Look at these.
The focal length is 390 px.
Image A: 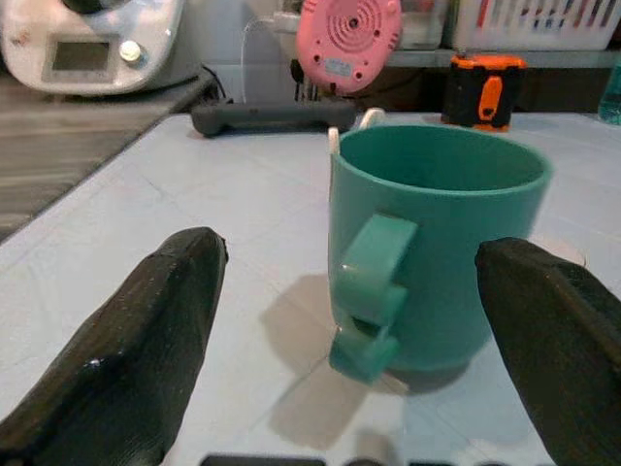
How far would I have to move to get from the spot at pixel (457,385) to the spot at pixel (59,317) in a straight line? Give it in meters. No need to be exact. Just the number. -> 0.20
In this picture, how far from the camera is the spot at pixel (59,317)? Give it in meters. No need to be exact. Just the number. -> 0.21
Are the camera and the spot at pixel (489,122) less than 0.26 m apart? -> no
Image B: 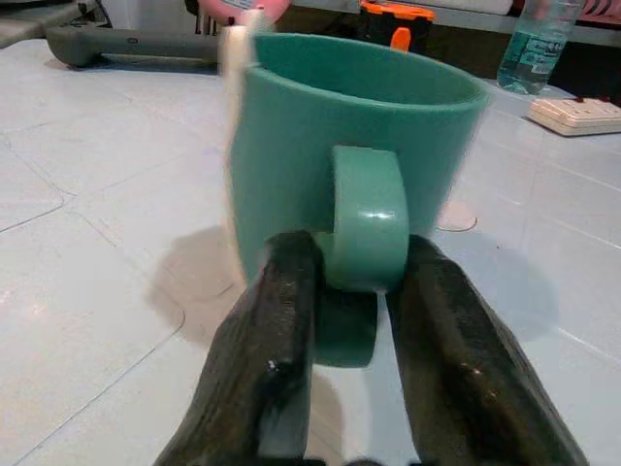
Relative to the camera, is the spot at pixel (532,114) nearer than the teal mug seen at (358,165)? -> no
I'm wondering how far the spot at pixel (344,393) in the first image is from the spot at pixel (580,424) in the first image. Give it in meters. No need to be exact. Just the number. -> 0.12
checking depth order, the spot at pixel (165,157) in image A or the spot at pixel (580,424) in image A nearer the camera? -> spot at pixel (580,424) in image A
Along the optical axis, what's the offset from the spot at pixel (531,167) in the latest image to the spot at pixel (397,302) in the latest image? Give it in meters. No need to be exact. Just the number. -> -0.26
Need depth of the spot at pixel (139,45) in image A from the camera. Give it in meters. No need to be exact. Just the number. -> 0.62
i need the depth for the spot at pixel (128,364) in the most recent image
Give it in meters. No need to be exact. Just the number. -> 0.14
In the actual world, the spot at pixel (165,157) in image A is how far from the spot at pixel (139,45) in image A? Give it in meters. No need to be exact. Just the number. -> 0.30
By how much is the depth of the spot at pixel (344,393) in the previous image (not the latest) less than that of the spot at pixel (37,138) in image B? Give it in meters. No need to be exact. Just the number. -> 0.10
